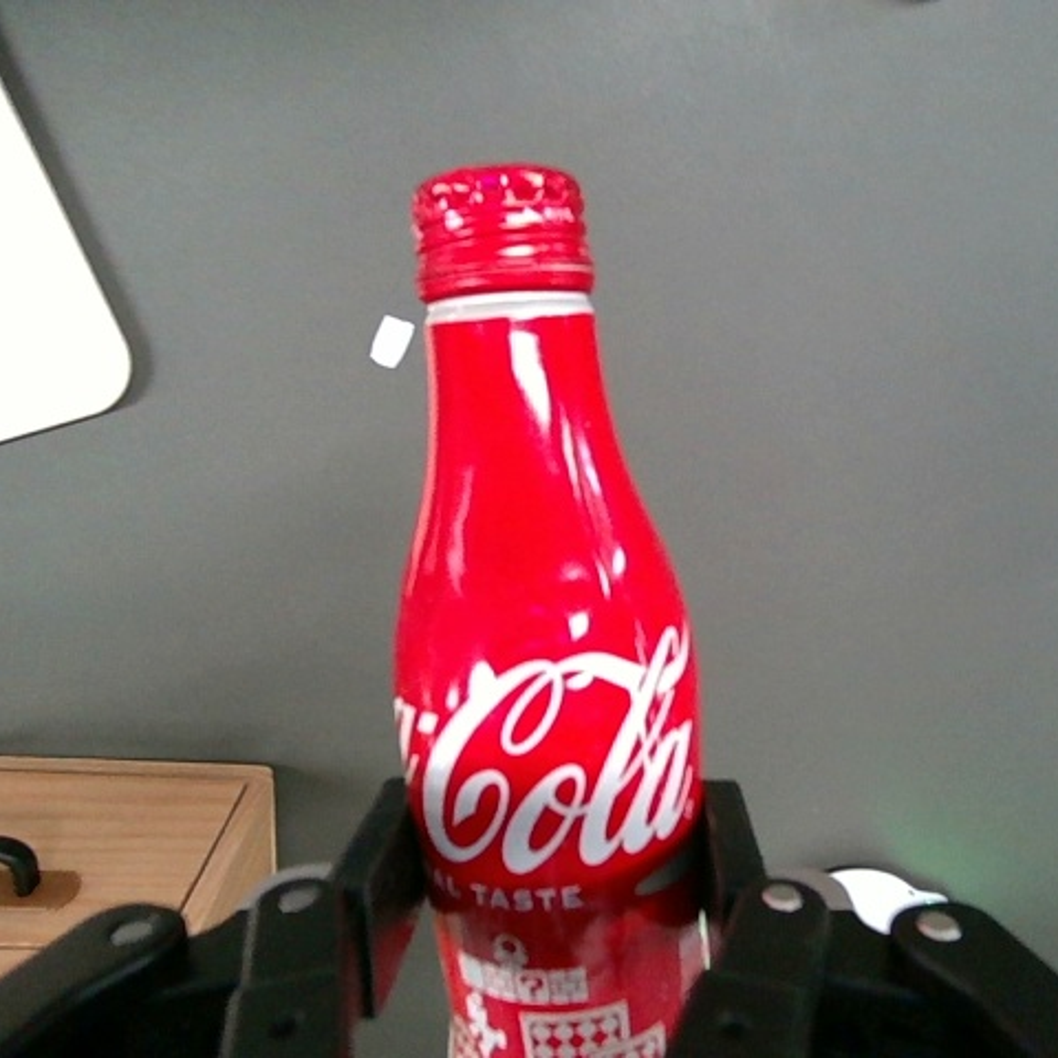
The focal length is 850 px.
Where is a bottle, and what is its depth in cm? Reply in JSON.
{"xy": [543, 649], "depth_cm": 11.9}
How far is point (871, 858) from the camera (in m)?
0.695
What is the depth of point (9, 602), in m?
0.545
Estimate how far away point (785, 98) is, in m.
0.494
